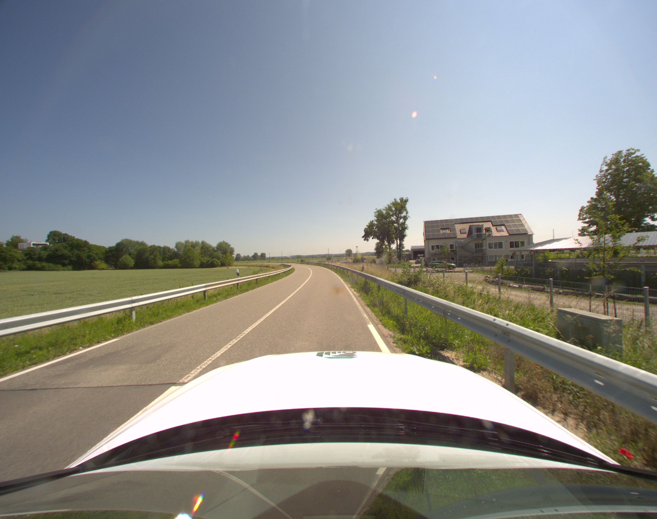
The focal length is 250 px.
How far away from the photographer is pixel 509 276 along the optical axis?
21.9 meters

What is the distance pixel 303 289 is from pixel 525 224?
176 ft

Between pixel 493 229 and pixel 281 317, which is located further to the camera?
pixel 493 229

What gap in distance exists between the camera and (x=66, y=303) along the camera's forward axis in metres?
18.9

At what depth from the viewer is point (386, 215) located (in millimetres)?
61997

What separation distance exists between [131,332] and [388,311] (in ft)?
21.9

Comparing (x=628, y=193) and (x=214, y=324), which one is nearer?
(x=214, y=324)

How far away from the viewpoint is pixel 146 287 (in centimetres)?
3093

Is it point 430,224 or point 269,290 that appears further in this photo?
point 430,224

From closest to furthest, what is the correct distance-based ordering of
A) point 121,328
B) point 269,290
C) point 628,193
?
point 121,328, point 269,290, point 628,193

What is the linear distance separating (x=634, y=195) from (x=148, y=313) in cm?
4814

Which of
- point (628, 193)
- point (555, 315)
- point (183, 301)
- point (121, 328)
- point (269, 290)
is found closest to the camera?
point (555, 315)

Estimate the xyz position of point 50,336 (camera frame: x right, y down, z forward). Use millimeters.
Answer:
(-6918, 1895, 6009)

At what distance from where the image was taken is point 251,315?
752 centimetres

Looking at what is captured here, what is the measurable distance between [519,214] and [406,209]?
23.6 meters

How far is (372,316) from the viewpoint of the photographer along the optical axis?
671 centimetres

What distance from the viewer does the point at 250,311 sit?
26.8 ft

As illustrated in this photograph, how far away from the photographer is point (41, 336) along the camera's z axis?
5.89 meters

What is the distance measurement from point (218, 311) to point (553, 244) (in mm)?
24088

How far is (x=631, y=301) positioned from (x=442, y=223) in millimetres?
44922

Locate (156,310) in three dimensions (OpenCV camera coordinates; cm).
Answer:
(-685, 201, 951)

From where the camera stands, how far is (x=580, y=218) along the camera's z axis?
33.5 meters

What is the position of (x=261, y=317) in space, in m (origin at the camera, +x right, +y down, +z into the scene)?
(-2.04, 1.69, 7.01)
